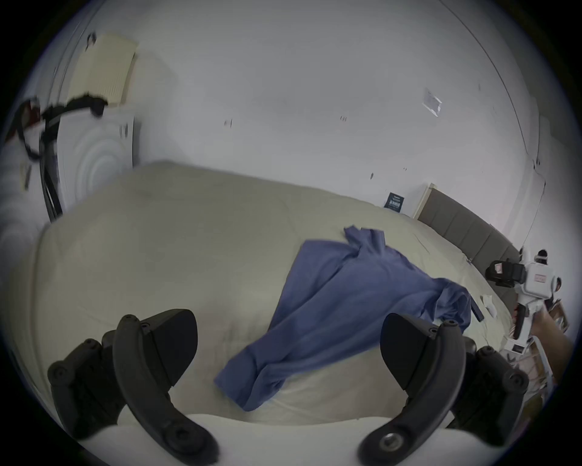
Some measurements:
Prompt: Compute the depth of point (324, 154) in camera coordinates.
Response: 97.3 cm

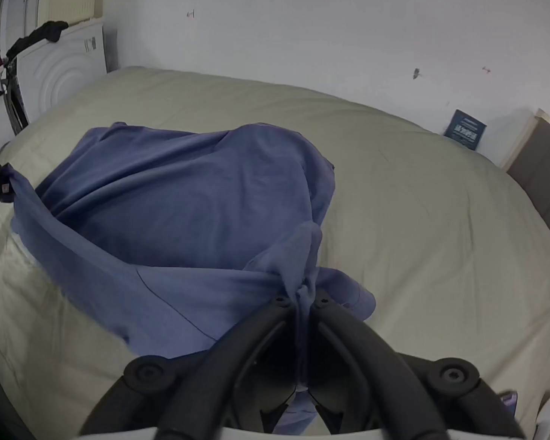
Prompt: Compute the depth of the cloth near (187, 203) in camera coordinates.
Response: 27.9 cm

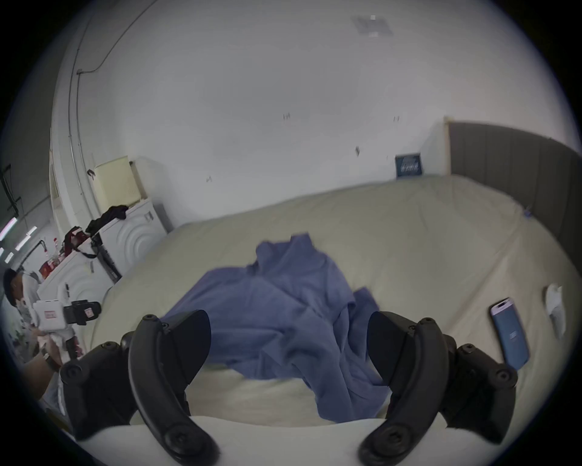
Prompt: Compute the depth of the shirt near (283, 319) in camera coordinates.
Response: 28.6 cm

